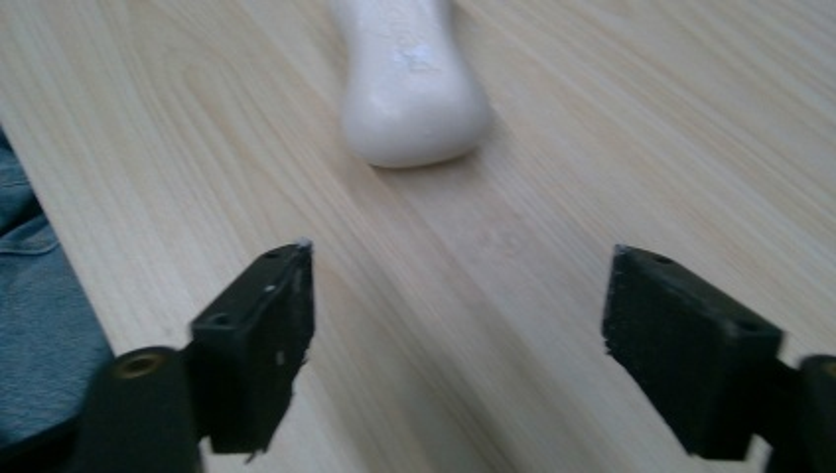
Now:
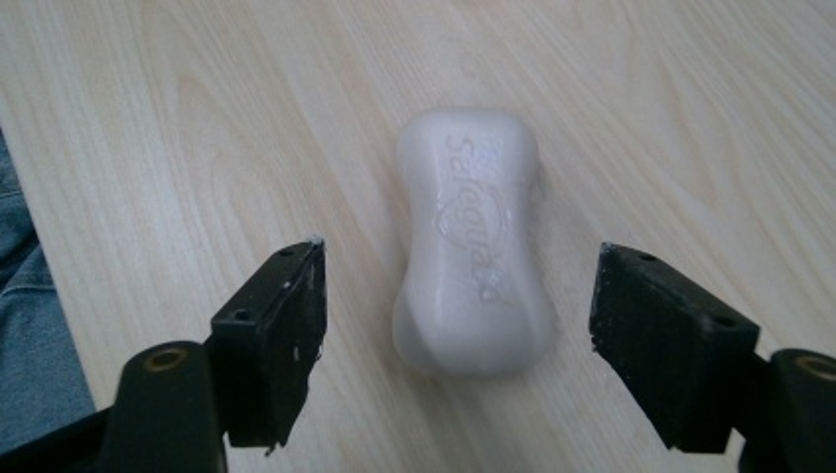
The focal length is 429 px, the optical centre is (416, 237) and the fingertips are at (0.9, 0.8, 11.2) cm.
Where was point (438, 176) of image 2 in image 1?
out of view
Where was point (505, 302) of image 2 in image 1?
[435, 70]
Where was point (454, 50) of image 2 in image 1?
out of view
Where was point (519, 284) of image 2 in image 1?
[445, 57]
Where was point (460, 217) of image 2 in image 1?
[383, 17]
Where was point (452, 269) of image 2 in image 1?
[382, 54]
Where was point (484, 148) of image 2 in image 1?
out of view
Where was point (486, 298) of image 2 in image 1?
[416, 70]
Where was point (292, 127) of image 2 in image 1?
[235, 18]
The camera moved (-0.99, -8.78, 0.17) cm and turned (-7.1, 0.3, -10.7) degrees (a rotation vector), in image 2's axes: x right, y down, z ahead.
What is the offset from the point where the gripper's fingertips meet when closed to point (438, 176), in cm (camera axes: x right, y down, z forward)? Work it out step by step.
Same point in image 1: out of view, so can't triangulate
Depth: about 13.7 cm
Right of the camera = (x - centre x) * depth / focal length = (438 - 416) * 13.7 / 429 = 0.7 cm
Down from the camera = (y - centre y) * depth / focal length = (176 - 237) * 13.7 / 429 = -1.9 cm
Offset = (right, down, depth) - fingertips = (0.7, -1.9, 13.7) - (0.9, 0.8, 11.2) = (-0.2, -2.7, 2.5) cm
Is that point where the fingertips would close? no
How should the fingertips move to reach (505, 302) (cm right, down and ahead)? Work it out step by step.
Same point in image 1: (435, 70)
Lens distortion: small
Corrected for the turn = (435, 70) rotated by (7.1, -0.3, 10.7) degrees = (471, 13)
Parallax in y = 13 - 302 = -289 px
Pixels from centre = 13 - 237 = -224 px
Depth = (focal length * move down - pixels from centre * move ahead) / parallax = (429 * (-8.78) - (-224) * 0.17) / (-289) = (-3766.62 - (-38.08)) / (-289) = -3728.54 / (-289) = 12.9 cm
Right of the camera = (x - centre x) * depth / focal length = (505 - 416) * 12.9 / 429 = 2.7 cm
Down from the camera = (y - centre y) * depth / focal length = (302 - 237) * 12.9 / 429 = 2.0 cm
Offset = (right, down, depth) - fingertips = (2.7, 2.0, 12.9) - (0.9, 0.8, 11.2) = (1.8, 1.2, 1.7) cm
Is that point where the fingertips would close? maybe
